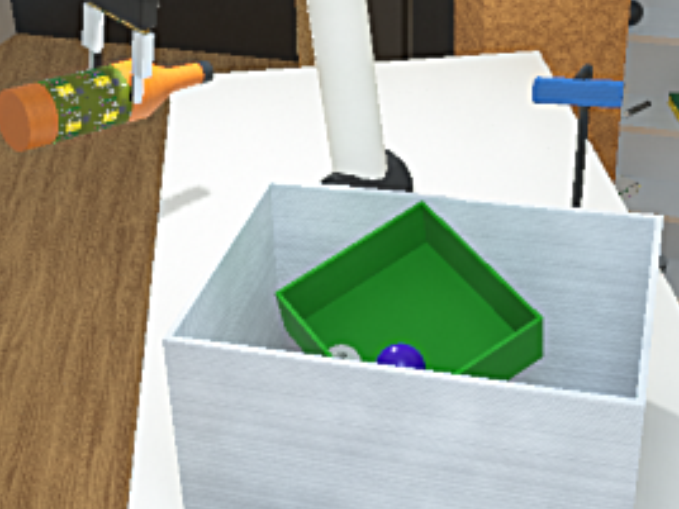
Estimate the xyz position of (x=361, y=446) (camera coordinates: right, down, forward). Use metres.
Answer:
(0.018, 0.165, 1.083)

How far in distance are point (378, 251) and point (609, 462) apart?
0.32 metres

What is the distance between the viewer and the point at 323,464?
110.5cm

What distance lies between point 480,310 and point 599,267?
0.473 feet

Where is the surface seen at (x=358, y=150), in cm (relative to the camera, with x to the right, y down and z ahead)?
(1.9, -11.0, 133.1)

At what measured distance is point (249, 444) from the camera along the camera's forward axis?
1116mm

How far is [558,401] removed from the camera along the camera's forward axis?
1004 millimetres

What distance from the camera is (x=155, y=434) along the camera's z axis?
131.3 cm

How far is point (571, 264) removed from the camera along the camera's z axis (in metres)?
1.28

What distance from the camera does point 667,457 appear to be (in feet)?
4.16

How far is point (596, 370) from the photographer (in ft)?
4.38

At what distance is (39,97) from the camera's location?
1.45m
